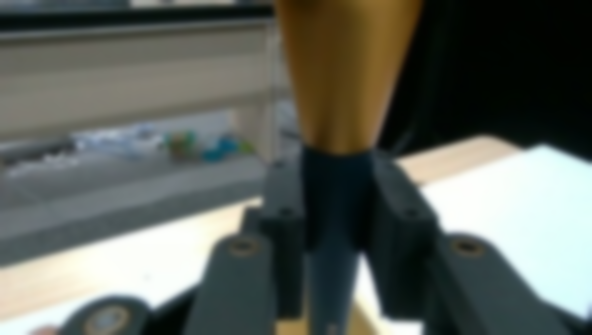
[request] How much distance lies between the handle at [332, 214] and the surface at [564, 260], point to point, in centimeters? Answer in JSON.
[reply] {"estimate_cm": 38.2}
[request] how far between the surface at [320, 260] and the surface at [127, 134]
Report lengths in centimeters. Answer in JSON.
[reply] {"estimate_cm": 230.6}
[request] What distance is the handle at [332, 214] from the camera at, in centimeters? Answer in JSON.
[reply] {"estimate_cm": 9.3}
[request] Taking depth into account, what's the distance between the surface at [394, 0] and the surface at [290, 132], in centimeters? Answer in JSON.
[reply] {"estimate_cm": 212.4}
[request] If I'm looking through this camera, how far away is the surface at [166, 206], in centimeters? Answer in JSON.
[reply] {"estimate_cm": 159.7}
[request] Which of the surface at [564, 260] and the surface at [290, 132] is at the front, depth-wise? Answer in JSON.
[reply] {"estimate": "surface at [564, 260]"}
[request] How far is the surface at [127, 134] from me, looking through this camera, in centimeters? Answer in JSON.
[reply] {"estimate_cm": 218.2}
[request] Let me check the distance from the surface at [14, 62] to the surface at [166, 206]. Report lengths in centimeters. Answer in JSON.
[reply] {"estimate_cm": 72.3}
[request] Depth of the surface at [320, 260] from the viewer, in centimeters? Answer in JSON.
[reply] {"estimate_cm": 10.0}
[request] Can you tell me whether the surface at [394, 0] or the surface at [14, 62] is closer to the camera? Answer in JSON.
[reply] {"estimate": "surface at [394, 0]"}
